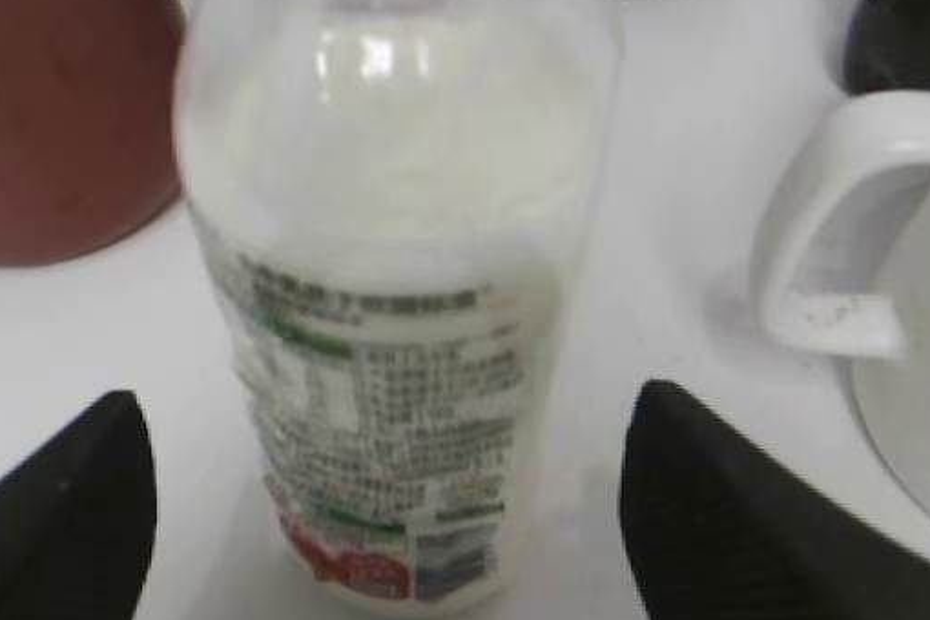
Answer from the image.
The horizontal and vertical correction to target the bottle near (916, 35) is 5 inches to the right and 1 inch up.
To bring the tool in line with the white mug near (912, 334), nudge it right.
